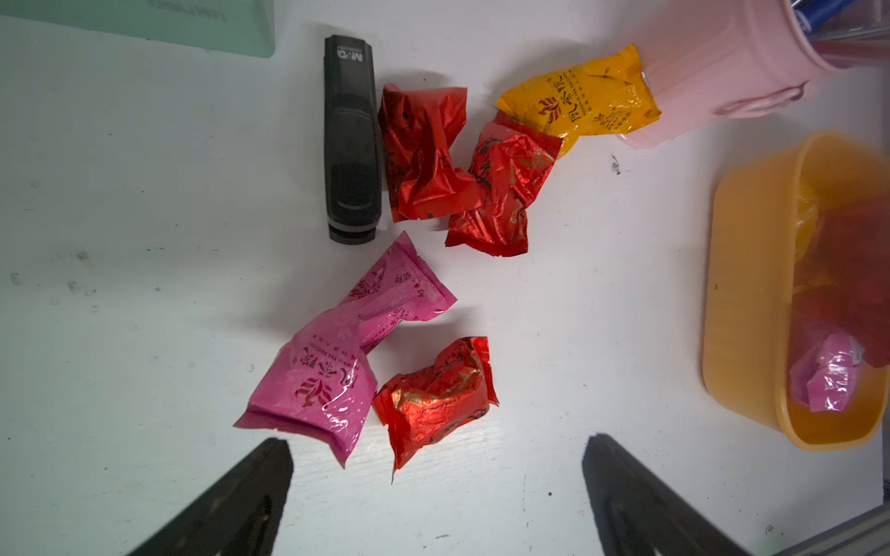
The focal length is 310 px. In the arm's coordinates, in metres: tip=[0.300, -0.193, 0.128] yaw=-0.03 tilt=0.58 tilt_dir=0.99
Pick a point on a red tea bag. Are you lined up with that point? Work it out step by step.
Red tea bag: pixel (431, 400)
Going straight down, the gripper lands at: (384, 357)
Error right in the picture ≈ 0.018 m
Error up in the picture ≈ -0.013 m
Picture right, in the arm's axes = (cos(yaw), sin(yaw)) = (cos(-0.03), sin(-0.03)) = (1.000, -0.030)
Picture up, in the arm's axes = (-sin(yaw), cos(yaw)) = (0.030, 1.000)
Move = error right · picture right + error up · picture up = 0.018 · (1.000, -0.030) + (-0.013) · (0.030, 1.000) = (0.018, -0.014) m
Goal = tip + move = (0.300, -0.193) + (0.018, -0.014) = (0.318, -0.207) m
Length of the move = √(0.018² + (-0.014)²) = 0.023 m
Lined up (within 0.02 m)? 0.023 ≥ 0.02, so no
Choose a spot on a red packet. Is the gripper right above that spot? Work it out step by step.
Red packet: pixel (434, 190)
Going straight down, the gripper lands at: (384, 357)
Error right in the picture ≈ 0.023 m
Error up in the picture ≈ 0.097 m
Picture right, in the arm's axes = (cos(yaw), sin(yaw)) = (cos(-0.03), sin(-0.03)) = (1.000, -0.030)
Picture up, in the arm's axes = (-sin(yaw), cos(yaw)) = (0.030, 1.000)
Move = error right · picture right + error up · picture up = 0.023 · (1.000, -0.030) + 0.097 · (0.030, 1.000) = (0.026, 0.096) m
Goal = tip + move = (0.300, -0.193) + (0.026, 0.096) = (0.326, -0.097) m
Length of the move = √(0.026² + 0.096²) = 0.099 m
Lined up (within 0.02 m)? 0.099 ≥ 0.02, so no
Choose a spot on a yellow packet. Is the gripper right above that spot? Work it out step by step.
Yellow packet: pixel (594, 97)
Going straight down, the gripper lands at: (384, 357)
Error right in the picture ≈ 0.130 m
Error up in the picture ≈ 0.160 m
Picture right, in the arm's axes = (cos(yaw), sin(yaw)) = (cos(-0.03), sin(-0.03)) = (1.000, -0.030)
Picture up, in the arm's axes = (-sin(yaw), cos(yaw)) = (0.030, 1.000)
Move = error right · picture right + error up · picture up = 0.130 · (1.000, -0.030) + 0.160 · (0.030, 1.000) = (0.135, 0.156) m
Goal = tip + move = (0.300, -0.193) + (0.135, 0.156) = (0.435, -0.037) m
Length of the move = √(0.135² + 0.156²) = 0.206 m
Lined up (within 0.02 m)? 0.206 ≥ 0.02, so no
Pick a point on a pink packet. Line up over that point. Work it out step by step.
Pink packet: pixel (316, 390)
Going straight down, the gripper lands at: (384, 357)
Error right in the picture ≈ -0.039 m
Error up in the picture ≈ 0.002 m
Picture right, in the arm's axes = (cos(yaw), sin(yaw)) = (cos(-0.03), sin(-0.03)) = (1.000, -0.030)
Picture up, in the arm's axes = (-sin(yaw), cos(yaw)) = (0.030, 1.000)
Move = error right · picture right + error up · picture up = -0.039 · (1.000, -0.030) + 0.002 · (0.030, 1.000) = (-0.039, 0.003) m
Goal = tip + move = (0.300, -0.193) + (-0.039, 0.003) = (0.261, -0.190) m
Length of the move = √((-0.039)² + 0.003²) = 0.039 m
Lined up before the move (within 0.02 m)? 0.039 ≥ 0.02, so no
